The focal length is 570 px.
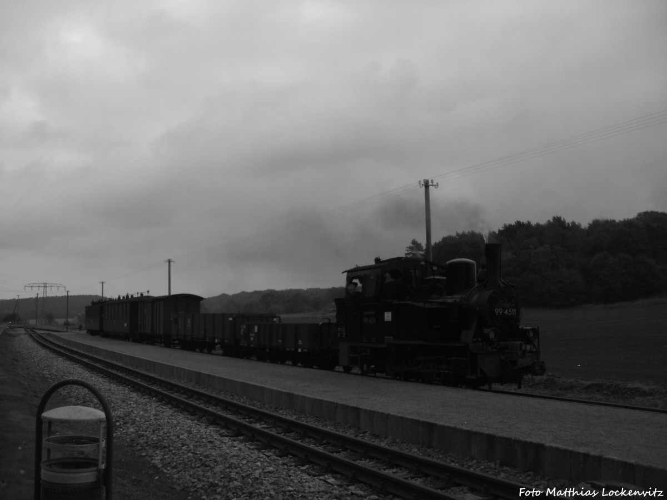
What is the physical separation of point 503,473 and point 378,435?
2897mm

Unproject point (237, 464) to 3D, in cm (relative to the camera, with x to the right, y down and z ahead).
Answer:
(-136, 305, 805)

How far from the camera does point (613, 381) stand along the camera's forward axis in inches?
711

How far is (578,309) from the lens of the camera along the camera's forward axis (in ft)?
174

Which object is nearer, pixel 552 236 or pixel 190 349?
pixel 190 349

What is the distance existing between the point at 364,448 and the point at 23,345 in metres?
43.4

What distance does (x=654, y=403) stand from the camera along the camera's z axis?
14469 mm

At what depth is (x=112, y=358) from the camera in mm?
29672

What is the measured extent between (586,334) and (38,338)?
4792cm

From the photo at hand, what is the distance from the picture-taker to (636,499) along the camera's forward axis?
16.0ft

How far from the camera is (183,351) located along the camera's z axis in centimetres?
3338

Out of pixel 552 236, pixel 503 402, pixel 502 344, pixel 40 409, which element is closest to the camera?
pixel 40 409

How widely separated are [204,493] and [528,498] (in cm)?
380

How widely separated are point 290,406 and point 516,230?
38.3 metres

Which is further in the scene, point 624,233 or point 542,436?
point 624,233

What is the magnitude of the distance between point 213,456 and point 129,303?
131 ft

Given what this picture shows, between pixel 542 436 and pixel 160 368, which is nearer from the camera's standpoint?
pixel 542 436

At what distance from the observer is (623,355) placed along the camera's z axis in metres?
25.9

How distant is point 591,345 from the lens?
30.6m

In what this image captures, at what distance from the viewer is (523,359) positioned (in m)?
13.8

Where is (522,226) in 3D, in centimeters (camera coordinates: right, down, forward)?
(1558, -194, 4672)

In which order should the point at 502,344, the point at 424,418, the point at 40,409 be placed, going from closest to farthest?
the point at 40,409, the point at 424,418, the point at 502,344

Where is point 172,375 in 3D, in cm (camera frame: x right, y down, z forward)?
(-591, 459, 2078)
